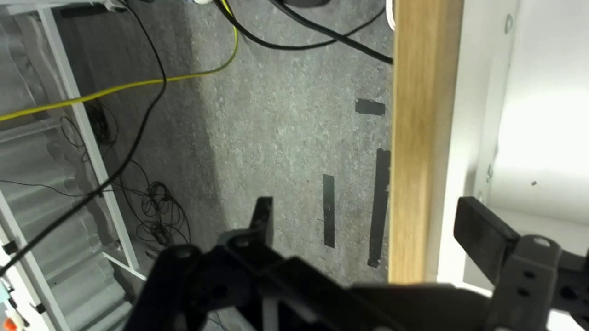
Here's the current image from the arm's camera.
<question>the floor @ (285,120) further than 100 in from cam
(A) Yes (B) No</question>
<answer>B</answer>
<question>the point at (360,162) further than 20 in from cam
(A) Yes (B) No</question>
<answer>A</answer>
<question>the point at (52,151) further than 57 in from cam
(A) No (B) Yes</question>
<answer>B</answer>
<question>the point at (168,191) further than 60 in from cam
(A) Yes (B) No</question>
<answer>A</answer>
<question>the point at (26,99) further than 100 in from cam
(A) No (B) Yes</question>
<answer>A</answer>
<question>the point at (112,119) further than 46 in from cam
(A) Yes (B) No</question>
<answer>A</answer>
